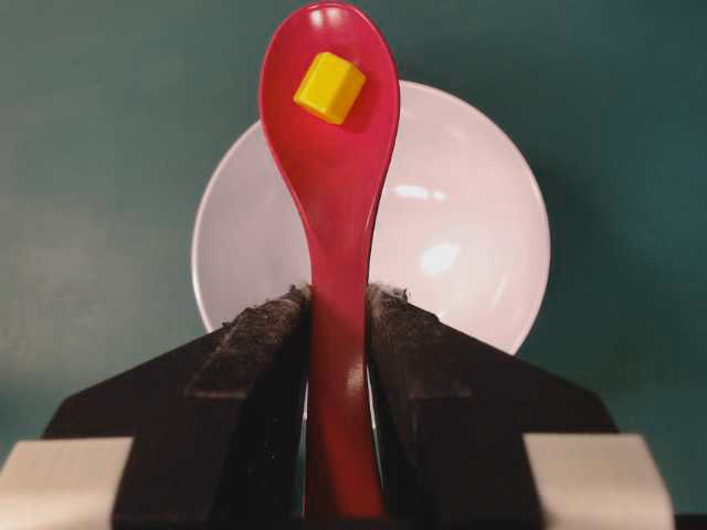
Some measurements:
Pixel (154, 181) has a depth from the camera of sixteen inches.
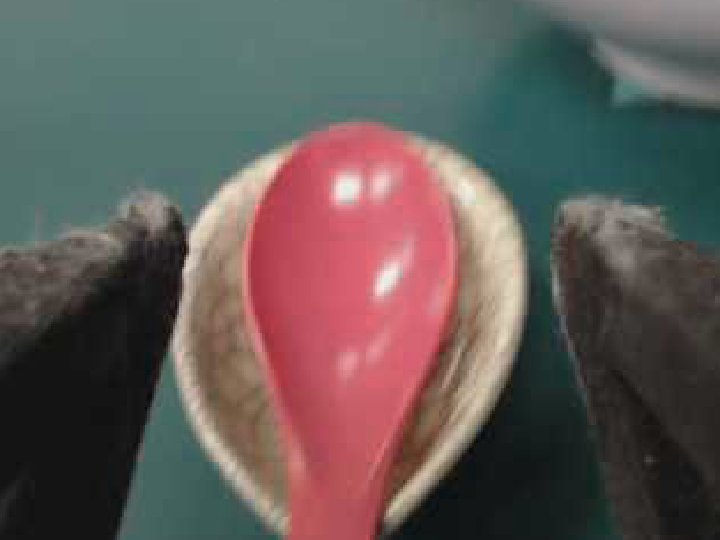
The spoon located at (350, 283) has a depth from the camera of eleven inches.
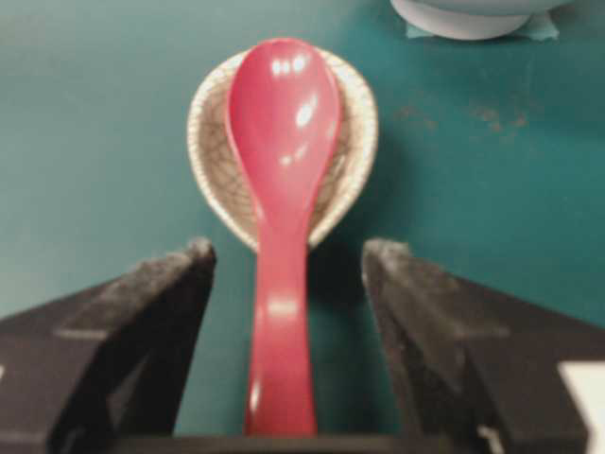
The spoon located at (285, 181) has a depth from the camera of eight inches.
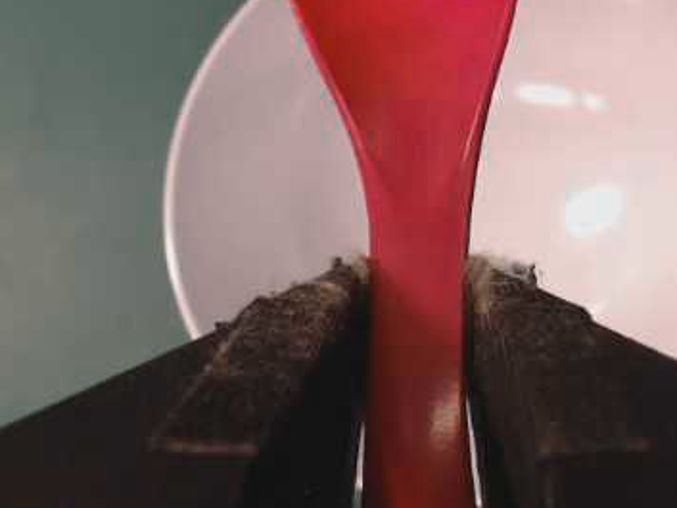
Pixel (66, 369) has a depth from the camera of fifteen inches.
